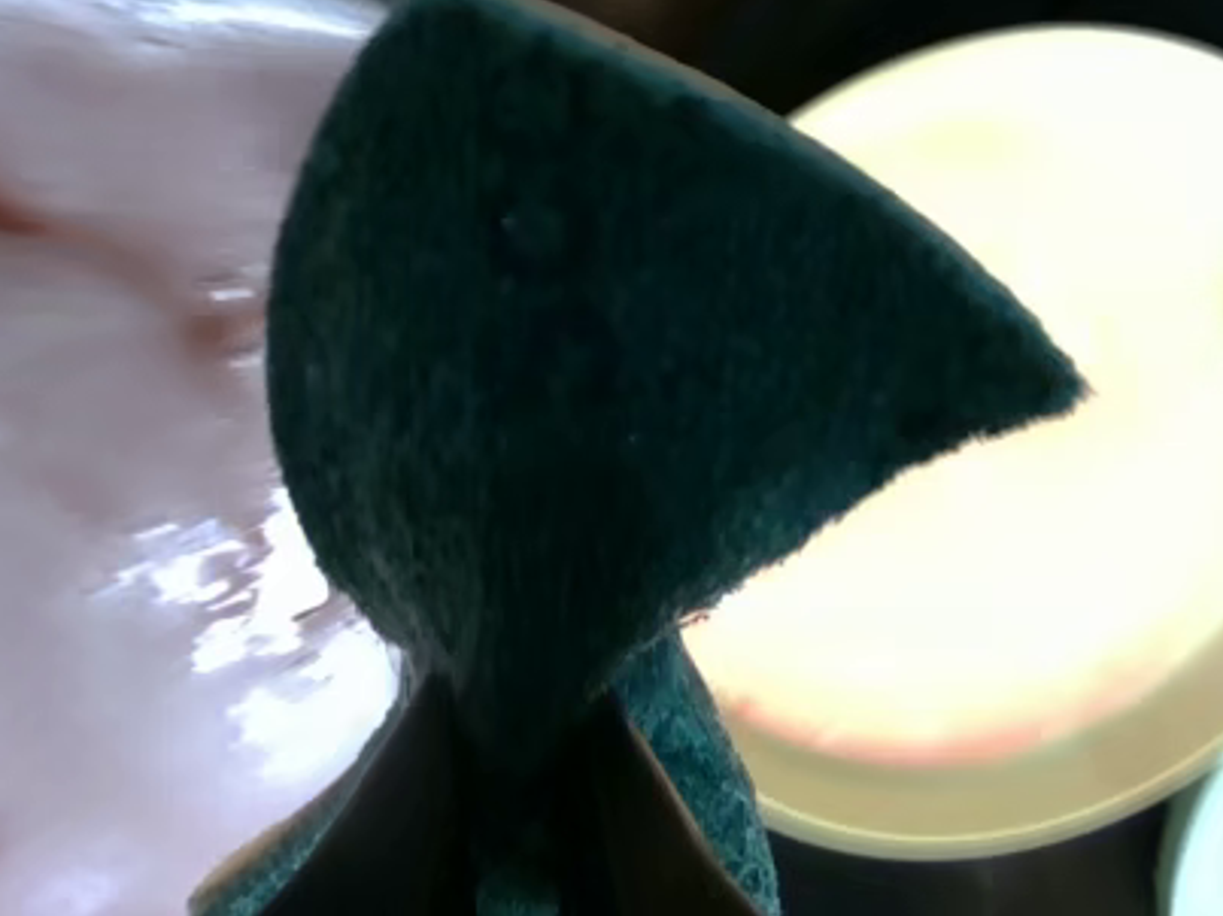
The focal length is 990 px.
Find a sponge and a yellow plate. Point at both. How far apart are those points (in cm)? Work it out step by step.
Sponge: pixel (638, 335), depth ≈ 8.1 cm
Yellow plate: pixel (996, 665), depth ≈ 23.4 cm
Difference in the image plane ≈ 12.8 cm
Depth difference = 23.4 − 8.1 = 15.3 cm
Straight-line distance = √(difference in the image plane² + depth difference²) = √(12.8² + 15.3²) = 19.9 cm
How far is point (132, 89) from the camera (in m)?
0.20
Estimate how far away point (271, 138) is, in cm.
20.0
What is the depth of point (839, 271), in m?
0.08
